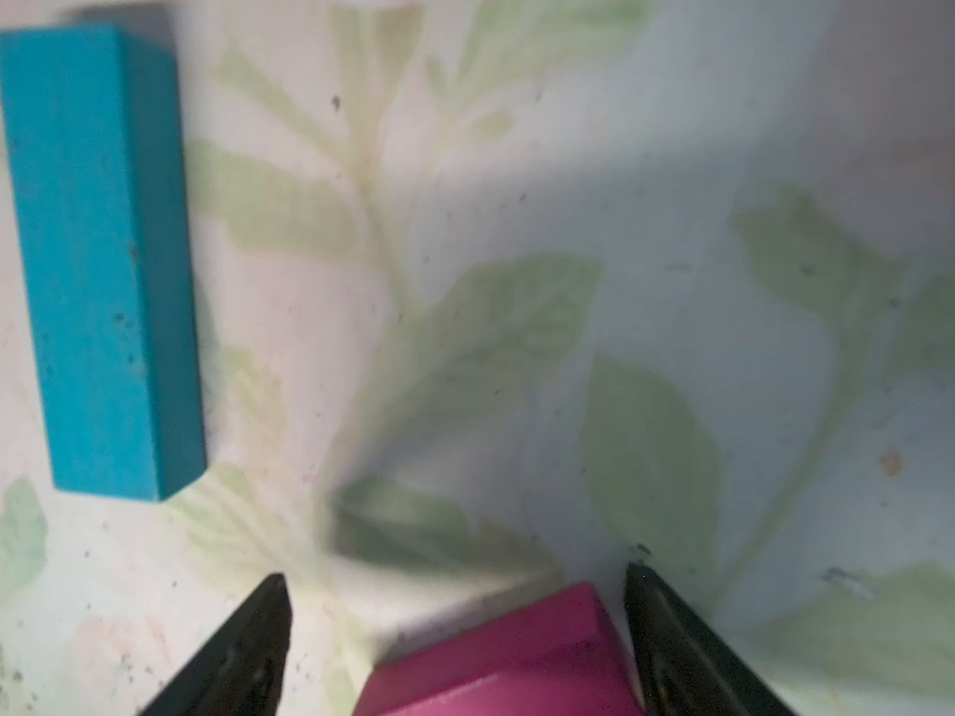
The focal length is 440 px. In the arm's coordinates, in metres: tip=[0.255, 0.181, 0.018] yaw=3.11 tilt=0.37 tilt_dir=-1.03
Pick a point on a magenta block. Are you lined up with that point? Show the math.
Magenta block: at (499, 650)
Where the gripper would land: (450, 565)
Gap right in the picture: about 0.012 m
Gap up in the picture: about -0.013 m
Picture right, in the arm's axes = (cos(yaw), sin(yaw)) = (cos(3.11), sin(3.11)) = (-1.000, 0.032)
Picture up, in the arm's axes = (-sin(yaw), cos(yaw)) = (-0.032, -1.000)
Move = gap right * picture right + gap up * picture up = 0.012 * (-1.000, 0.032) + (-0.013) * (-0.032, -1.000) = (-0.012, 0.013) m
Goal = tip + move = (0.255, 0.181) + (-0.012, 0.013) = (0.243, 0.194) m
Length of the move = sqrt((-0.012)^2 + 0.013^2) = 0.018 m
Lined up (within 0.02 m)? 0.018 < 0.02, so yes
